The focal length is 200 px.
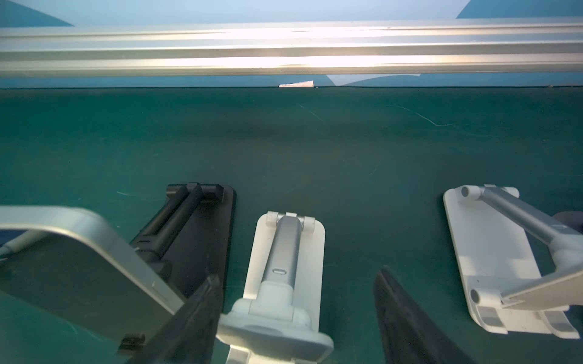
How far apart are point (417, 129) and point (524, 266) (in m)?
0.148

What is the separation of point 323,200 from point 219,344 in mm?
147

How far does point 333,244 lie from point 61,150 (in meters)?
0.328

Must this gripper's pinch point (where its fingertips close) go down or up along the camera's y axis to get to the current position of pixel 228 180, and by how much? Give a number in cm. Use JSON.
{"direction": "up", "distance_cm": 3.8}

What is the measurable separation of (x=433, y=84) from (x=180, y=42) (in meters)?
0.296

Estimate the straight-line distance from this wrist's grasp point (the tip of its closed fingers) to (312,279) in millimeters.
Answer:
93

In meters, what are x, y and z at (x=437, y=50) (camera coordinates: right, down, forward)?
(0.128, -0.097, 0.180)

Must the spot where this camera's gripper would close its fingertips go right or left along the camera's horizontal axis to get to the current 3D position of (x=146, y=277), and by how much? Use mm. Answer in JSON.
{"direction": "left", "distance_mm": 61}

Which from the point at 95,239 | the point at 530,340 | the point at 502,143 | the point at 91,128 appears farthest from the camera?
the point at 91,128

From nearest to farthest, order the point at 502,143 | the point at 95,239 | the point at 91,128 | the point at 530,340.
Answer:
the point at 95,239 < the point at 530,340 < the point at 502,143 < the point at 91,128

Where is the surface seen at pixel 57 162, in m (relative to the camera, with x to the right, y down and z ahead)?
(-0.272, -0.006, 0.236)

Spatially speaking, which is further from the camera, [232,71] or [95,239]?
[232,71]

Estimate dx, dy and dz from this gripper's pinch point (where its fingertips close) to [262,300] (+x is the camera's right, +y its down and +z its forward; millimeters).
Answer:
(-15, 16, 15)

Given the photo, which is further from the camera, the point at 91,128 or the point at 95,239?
the point at 91,128

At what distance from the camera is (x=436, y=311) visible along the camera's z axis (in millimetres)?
174

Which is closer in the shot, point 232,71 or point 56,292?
point 56,292

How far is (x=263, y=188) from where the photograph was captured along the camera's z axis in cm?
21.9

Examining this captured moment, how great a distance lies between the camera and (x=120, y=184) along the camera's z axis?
22.4 cm

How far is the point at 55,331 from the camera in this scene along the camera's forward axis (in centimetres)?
17.5

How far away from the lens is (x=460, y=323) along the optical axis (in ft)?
0.561

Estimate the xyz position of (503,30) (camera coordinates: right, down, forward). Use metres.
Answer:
(0.184, -0.112, 0.178)

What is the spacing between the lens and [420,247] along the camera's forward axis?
19.3 centimetres

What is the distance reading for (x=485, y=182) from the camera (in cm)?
21.4

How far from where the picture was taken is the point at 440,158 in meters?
0.226

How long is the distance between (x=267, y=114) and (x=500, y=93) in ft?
0.961

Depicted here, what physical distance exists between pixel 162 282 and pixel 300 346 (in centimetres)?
7.0

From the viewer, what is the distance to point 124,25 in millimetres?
191
